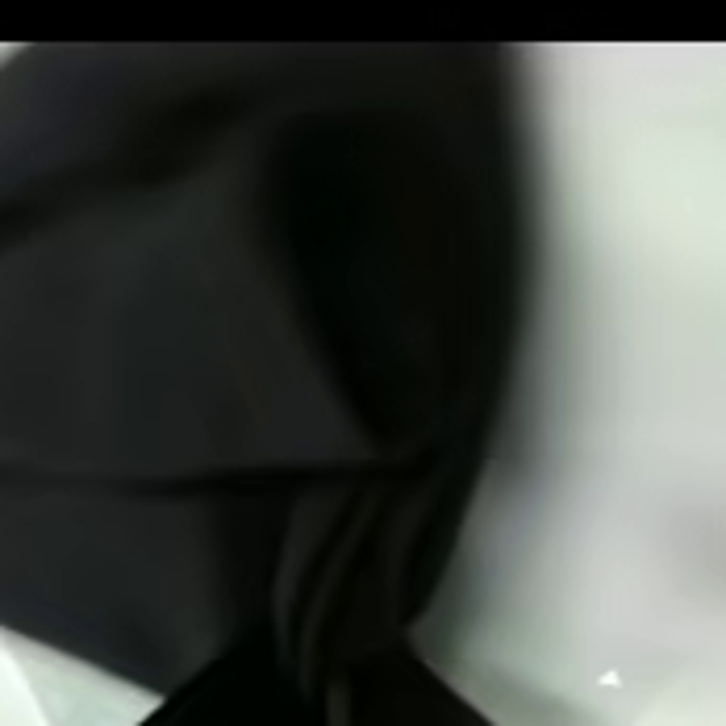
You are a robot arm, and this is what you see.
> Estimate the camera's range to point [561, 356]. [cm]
17.3 cm
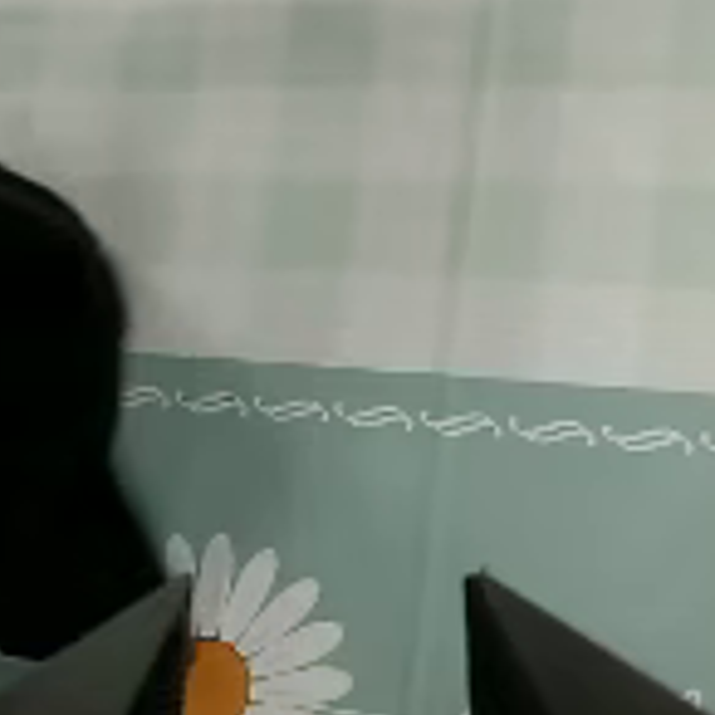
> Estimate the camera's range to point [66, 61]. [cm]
54.0 cm
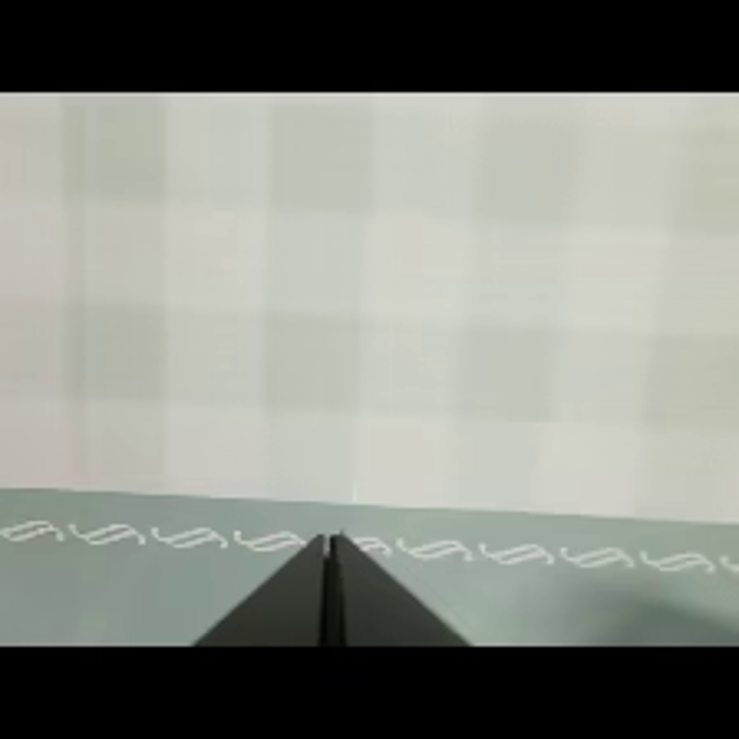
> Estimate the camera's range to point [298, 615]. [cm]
14.3 cm
